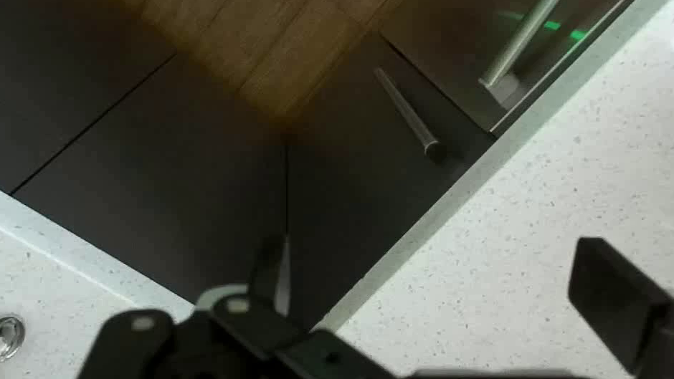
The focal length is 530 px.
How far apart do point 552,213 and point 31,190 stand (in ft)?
1.417

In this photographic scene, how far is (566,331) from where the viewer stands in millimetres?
442

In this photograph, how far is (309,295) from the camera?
20.65 inches

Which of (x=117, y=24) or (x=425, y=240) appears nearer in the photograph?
(x=425, y=240)

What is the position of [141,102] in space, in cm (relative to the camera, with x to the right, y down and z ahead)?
(-29.1, -12.9, 78.2)

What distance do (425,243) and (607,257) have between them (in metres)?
0.259

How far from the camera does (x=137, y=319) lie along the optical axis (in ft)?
0.345

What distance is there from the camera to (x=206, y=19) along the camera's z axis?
1207 mm

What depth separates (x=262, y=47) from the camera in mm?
1240

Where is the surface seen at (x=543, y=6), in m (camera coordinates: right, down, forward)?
(0.162, -0.143, 0.418)

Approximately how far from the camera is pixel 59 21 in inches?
32.02

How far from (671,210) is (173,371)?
41.0cm

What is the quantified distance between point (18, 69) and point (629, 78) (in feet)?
2.036

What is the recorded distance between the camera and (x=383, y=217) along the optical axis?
0.502m

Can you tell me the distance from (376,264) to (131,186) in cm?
29.8

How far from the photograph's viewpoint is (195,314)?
12.1 cm

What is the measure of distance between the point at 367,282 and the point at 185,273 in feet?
0.615

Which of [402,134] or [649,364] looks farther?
[402,134]

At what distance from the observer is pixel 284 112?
1.307 meters

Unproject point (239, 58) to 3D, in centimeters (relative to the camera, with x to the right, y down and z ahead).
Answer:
(-22.9, -31.0, 124.5)

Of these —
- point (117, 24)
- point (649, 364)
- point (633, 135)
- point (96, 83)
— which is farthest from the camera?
point (117, 24)

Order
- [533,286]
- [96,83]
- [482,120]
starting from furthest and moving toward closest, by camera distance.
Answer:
[96,83] > [482,120] > [533,286]

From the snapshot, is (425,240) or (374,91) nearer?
(425,240)
